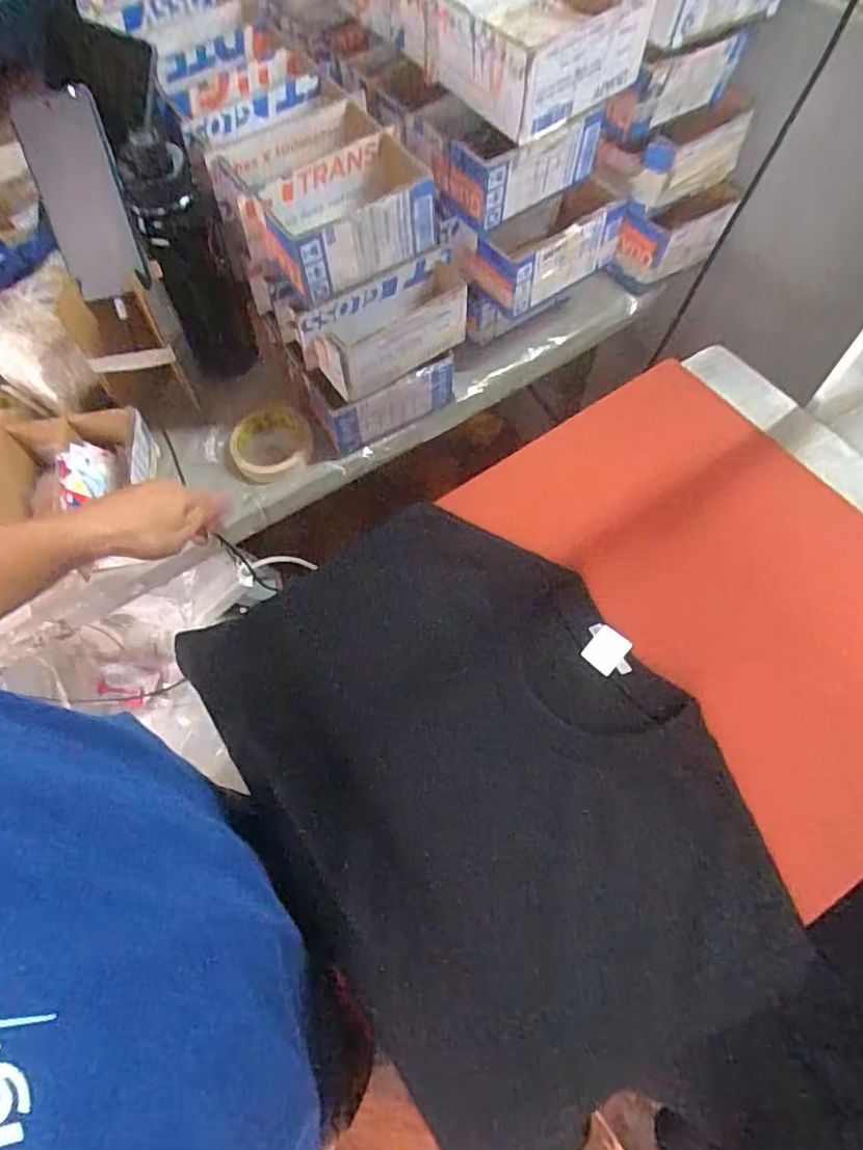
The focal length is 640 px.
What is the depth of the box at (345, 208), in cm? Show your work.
Endpoints: (264, 256), (430, 175)
True size ≈ 18.4 cm
Apparent size = √((430 − 264)² + (256 − 175)²) = 185 px
Distance = focal length × true size ÷ apparent size = 640 × 18.4 ÷ 185 = 63.7 cm
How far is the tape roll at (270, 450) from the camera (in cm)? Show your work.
Endpoints: (227, 444), (313, 444)
True size ≈ 10.2 cm
Apparent size = 313 − 227 = 86 px
Distance = focal length × true size ÷ apparent size = 640 × 10.2 ÷ 86 = 75.9 cm
